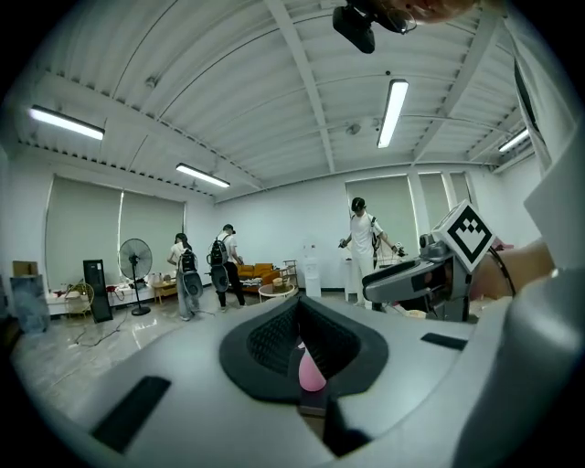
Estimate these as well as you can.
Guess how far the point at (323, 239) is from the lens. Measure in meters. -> ~3.15 m
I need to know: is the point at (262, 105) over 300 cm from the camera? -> Nope
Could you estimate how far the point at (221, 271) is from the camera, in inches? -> ~85 in
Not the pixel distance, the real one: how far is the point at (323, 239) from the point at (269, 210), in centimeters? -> ~159 cm
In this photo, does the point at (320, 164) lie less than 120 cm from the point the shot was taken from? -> Nope
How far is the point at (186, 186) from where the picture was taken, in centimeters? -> ~305 cm
